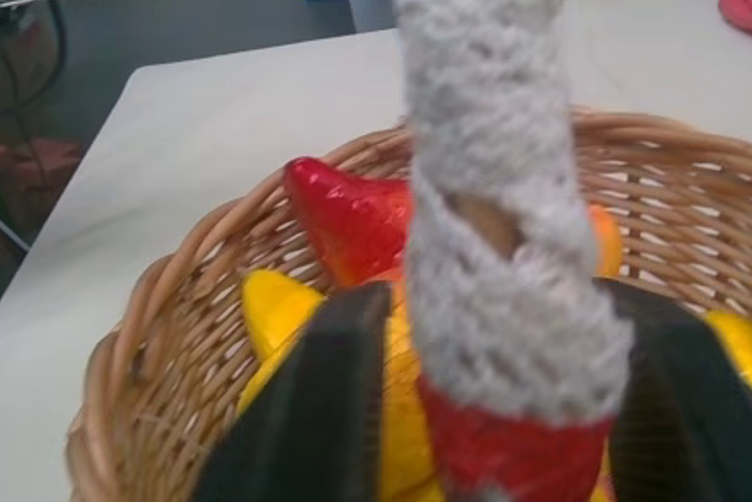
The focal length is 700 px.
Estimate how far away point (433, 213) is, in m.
0.065
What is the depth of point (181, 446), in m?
0.190
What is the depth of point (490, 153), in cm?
6.2
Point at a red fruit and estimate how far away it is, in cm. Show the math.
Pixel: (352, 217)
Edges: (329, 272), (352, 175)
Size in the image = √((352 − 329)² + (272 − 175)²) = 100 px
Actual size ≈ 3.0 cm
Depth = focal length × actual size ÷ size in the image = 700 × 3.0 ÷ 100 = 21.0 cm
